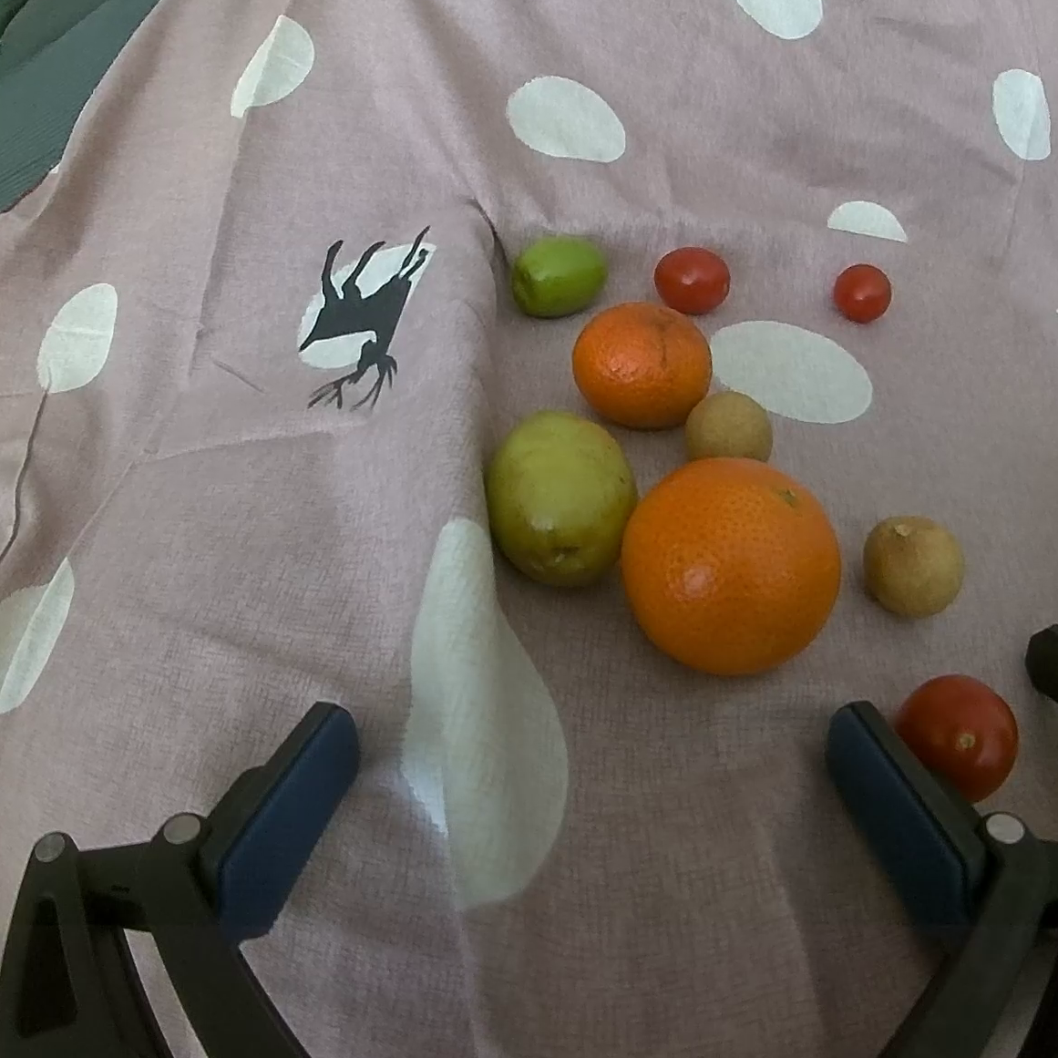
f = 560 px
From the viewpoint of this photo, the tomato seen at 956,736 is 84mm away.
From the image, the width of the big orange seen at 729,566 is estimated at 43mm.
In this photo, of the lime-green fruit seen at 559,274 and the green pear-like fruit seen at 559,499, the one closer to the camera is the green pear-like fruit.
